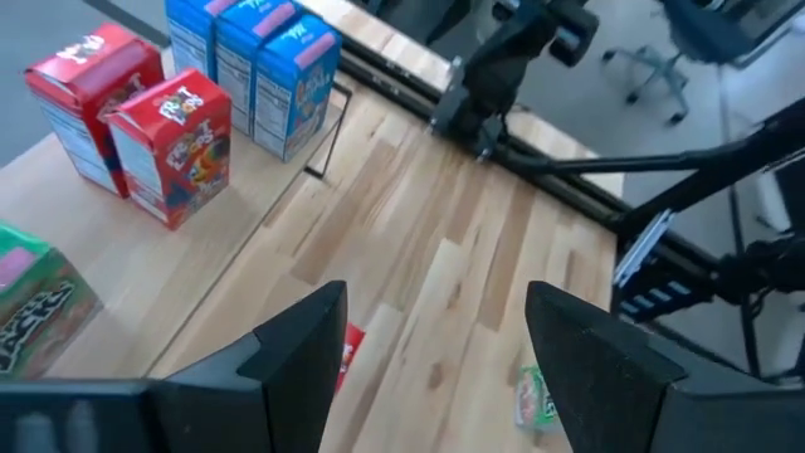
To grasp the green box @ (30, 308), the jaws have to slide left.
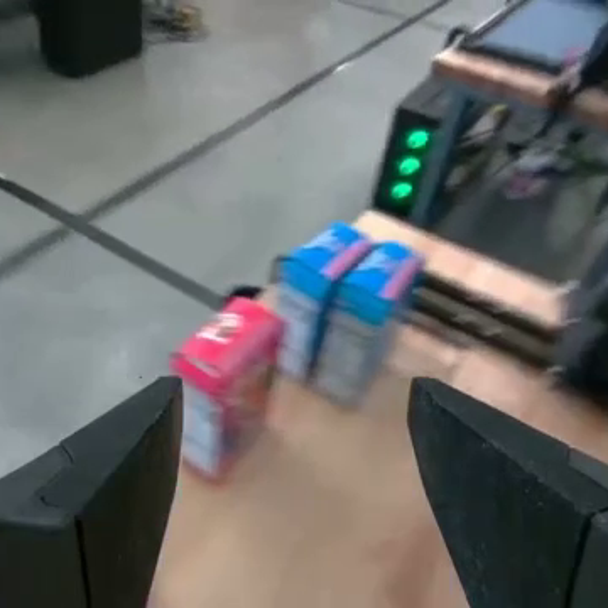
To grasp the red box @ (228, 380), the jaws have to slide left.
